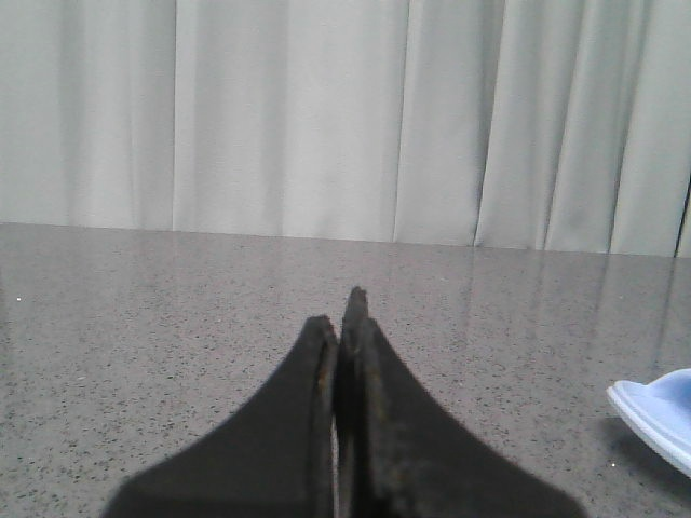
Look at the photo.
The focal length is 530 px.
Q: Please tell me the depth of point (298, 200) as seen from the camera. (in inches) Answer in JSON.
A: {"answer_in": 29.5}
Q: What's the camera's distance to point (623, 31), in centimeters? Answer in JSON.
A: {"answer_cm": 70.2}
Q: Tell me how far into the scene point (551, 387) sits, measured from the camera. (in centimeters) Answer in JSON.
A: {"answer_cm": 37.4}
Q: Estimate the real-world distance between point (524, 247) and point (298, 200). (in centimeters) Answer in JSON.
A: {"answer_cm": 33.1}
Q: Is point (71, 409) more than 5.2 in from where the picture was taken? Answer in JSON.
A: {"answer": true}
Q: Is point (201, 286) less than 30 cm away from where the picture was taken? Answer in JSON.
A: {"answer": false}
